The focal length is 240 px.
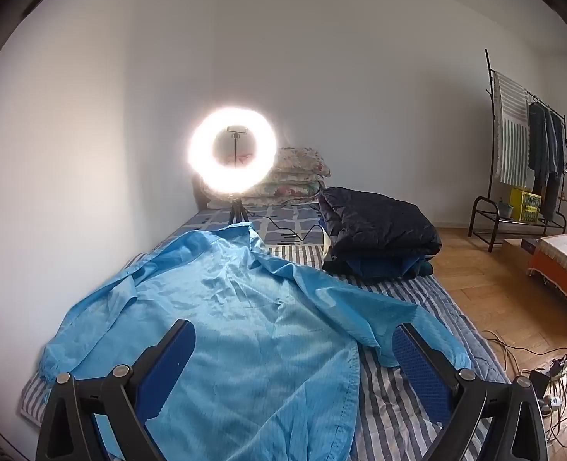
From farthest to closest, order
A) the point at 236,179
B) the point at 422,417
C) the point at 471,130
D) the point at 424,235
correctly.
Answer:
1. the point at 471,130
2. the point at 236,179
3. the point at 424,235
4. the point at 422,417

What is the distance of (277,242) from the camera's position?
755 mm

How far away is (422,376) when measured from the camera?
0.072m

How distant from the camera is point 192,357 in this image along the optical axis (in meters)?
0.338

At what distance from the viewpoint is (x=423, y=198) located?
1.775m

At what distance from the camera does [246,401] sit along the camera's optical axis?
0.864ft

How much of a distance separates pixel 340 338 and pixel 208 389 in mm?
222

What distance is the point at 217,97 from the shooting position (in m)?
1.680

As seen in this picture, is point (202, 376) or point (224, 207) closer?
point (202, 376)

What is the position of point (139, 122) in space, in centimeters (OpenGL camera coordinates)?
(-60.1, 45.7, -80.3)

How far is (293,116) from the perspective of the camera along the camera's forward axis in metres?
1.688

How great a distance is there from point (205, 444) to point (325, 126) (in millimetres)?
1861

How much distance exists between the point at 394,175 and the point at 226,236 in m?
1.527

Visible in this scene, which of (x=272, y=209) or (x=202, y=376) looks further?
(x=272, y=209)

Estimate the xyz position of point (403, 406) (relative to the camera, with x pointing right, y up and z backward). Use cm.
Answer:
(15.5, -22.8, -22.4)

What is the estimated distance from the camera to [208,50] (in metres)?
1.474

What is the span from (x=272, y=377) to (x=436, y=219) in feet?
6.741

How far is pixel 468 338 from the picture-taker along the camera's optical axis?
0.295 metres

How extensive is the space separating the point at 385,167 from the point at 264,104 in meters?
1.053

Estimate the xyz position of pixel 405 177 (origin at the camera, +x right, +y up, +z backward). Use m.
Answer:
(0.967, 0.437, -1.738)

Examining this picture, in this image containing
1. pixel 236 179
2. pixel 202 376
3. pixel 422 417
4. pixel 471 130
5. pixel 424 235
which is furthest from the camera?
pixel 471 130

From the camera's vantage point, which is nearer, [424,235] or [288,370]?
[288,370]

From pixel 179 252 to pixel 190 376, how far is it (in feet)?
1.425
